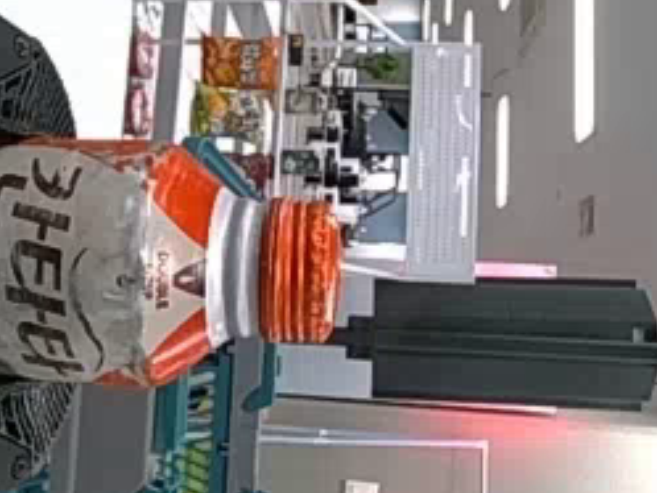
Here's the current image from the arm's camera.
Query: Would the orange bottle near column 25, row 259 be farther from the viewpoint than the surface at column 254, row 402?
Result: Nope.
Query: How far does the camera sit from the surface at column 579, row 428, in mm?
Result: 2155
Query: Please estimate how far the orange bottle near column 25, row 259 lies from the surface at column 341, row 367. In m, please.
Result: 2.184
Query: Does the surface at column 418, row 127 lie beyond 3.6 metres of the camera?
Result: Nope.
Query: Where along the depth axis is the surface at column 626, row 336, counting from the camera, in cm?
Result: 146.3
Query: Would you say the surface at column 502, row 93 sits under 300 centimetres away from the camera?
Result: Nope.
